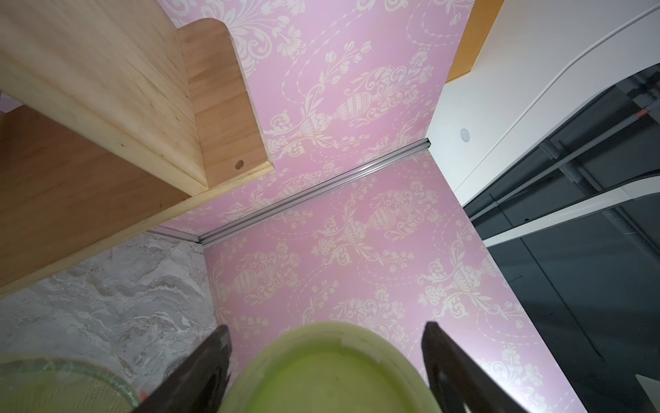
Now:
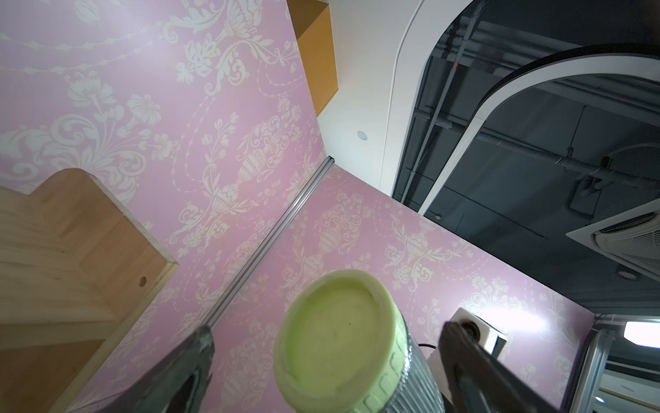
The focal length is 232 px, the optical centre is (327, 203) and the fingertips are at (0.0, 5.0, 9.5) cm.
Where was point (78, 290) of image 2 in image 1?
[188, 139]
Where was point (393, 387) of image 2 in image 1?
out of view
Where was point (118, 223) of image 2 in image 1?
[238, 95]
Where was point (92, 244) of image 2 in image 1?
[210, 103]
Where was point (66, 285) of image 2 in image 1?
[181, 129]
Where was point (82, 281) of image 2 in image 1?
[192, 133]
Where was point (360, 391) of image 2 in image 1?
out of view
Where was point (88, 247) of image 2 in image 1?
[206, 103]
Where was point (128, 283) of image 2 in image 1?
[227, 158]
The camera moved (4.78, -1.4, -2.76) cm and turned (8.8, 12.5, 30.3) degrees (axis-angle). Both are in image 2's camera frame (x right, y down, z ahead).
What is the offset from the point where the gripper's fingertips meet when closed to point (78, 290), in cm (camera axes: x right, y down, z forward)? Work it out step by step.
In image 1: (188, 139)
Lens distortion: small, but non-square pixels can throw off triangulation
Depth by eye ~ 17.7 cm
Right of the camera ~ -19.1 cm
Down from the camera ~ 6.3 cm
From the fingertips = (right, down, depth) - fingertips = (-19.1, 6.3, 17.7) - (0.0, 5.0, 9.5) = (-19.1, 1.3, 8.2) cm
Would closing now pinch that exact spot? no
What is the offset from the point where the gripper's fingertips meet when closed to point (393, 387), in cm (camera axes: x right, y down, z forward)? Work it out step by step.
In image 1: out of view, so can't triangulate
Depth by eye ~ 11.1 cm
Right of the camera ~ 3.2 cm
Down from the camera ~ 8.3 cm
From the fingertips = (right, down, depth) - fingertips = (3.2, 8.3, 11.1) - (0.0, 5.0, 9.5) = (3.2, 3.3, 1.6) cm
Would closing now pinch that exact spot? no
